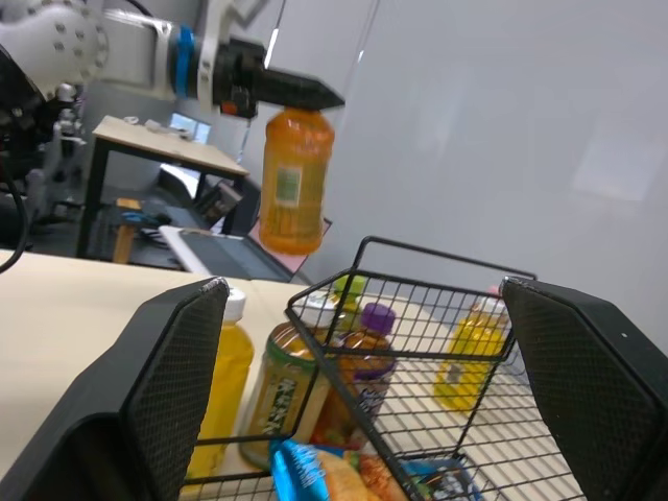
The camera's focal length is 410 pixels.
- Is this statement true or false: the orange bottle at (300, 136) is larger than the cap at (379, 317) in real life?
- true
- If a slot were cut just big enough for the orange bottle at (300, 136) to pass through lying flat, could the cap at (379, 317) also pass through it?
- yes
